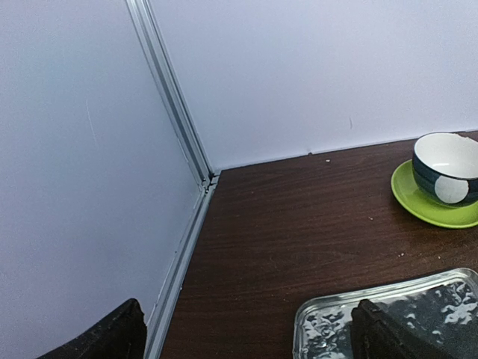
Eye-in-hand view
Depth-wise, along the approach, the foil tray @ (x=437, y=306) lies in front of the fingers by 45 mm.
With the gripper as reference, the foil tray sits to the right.
